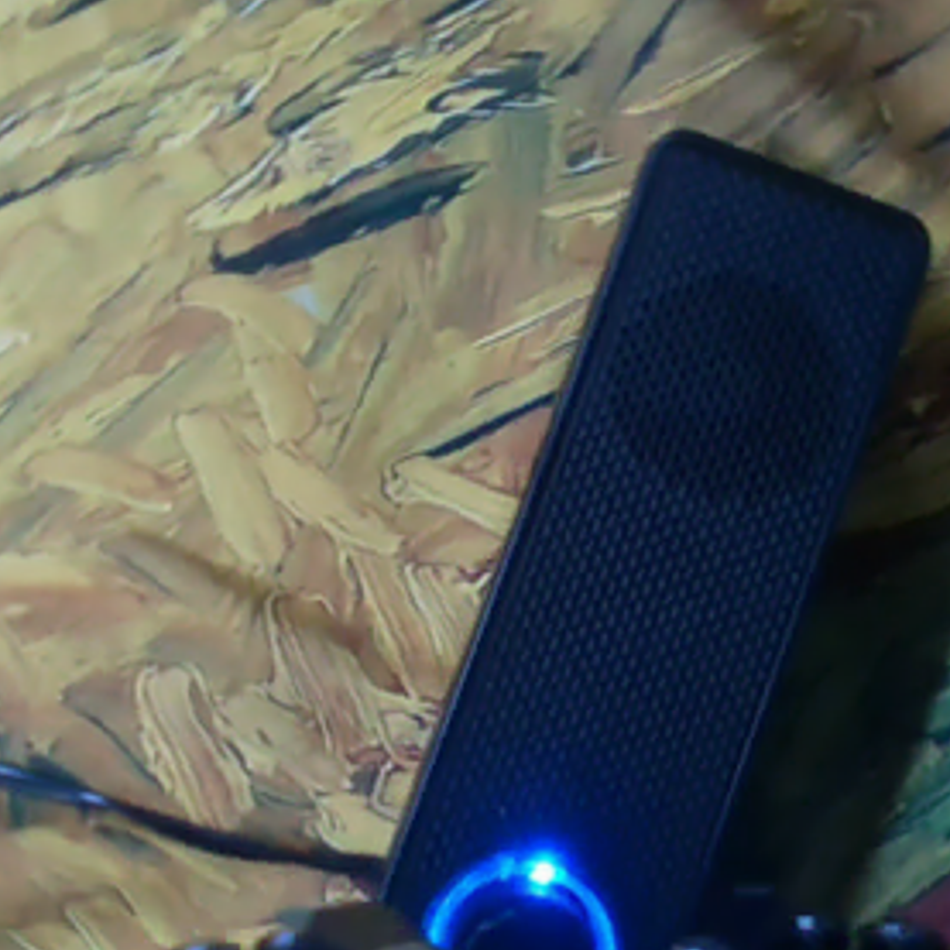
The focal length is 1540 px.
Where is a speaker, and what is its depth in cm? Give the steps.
Pixel: (749, 317)
Edges: (515, 526), (795, 629)
Apparent size = √((795 - 515)² + (629 - 526)²) = 298 px
Physical size ≈ 5.6 cm
Distance = focal length × physical size / apparent size = 1540 × 5.6 / 298 = 28.9 cm
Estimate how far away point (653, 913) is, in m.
0.29
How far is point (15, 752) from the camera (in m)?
0.34
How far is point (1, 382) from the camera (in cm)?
34.8
